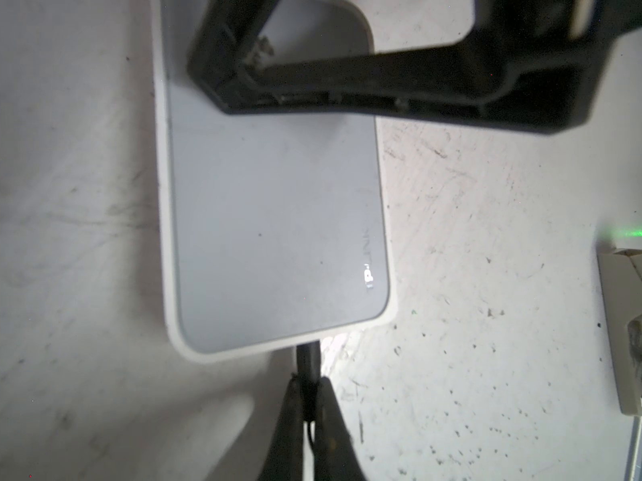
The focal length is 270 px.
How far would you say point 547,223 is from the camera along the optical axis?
17.1cm

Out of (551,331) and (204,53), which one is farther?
(551,331)

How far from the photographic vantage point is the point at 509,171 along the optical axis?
0.159 metres

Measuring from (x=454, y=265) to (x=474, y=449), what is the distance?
82 mm

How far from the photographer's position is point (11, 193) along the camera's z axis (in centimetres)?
6.8

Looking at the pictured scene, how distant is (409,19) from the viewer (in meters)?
0.132

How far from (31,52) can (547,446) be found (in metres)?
0.272

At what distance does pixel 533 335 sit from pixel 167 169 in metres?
0.195

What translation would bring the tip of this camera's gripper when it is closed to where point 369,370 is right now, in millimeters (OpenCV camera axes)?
(25, 1, 18)

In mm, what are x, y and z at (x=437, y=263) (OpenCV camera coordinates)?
(54, 10, 131)

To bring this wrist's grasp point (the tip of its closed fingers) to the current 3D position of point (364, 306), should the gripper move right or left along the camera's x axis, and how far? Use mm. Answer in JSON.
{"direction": "right", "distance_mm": 20}

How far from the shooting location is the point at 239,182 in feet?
0.251

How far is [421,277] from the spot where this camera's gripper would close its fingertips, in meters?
0.068

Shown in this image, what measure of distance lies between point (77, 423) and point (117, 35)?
107 millimetres

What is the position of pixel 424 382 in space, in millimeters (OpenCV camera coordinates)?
(45, 59, 124)

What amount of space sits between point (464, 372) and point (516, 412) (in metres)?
0.045

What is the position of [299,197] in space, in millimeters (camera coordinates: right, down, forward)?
(-7, -13, 84)

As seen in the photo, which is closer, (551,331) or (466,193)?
(466,193)

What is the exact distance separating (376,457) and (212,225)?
0.352ft

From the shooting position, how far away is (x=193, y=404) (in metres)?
0.084

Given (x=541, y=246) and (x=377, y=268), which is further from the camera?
(x=541, y=246)

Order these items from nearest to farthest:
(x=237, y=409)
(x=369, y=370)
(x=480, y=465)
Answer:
1. (x=237, y=409)
2. (x=369, y=370)
3. (x=480, y=465)

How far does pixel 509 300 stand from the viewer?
152 mm

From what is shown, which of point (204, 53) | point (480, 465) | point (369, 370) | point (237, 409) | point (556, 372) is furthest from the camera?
point (556, 372)

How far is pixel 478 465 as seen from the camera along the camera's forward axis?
13.5 centimetres

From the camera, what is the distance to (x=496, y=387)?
0.471 feet

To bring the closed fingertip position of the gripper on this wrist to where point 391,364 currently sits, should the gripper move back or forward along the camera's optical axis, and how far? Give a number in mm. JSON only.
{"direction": "forward", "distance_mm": 22}
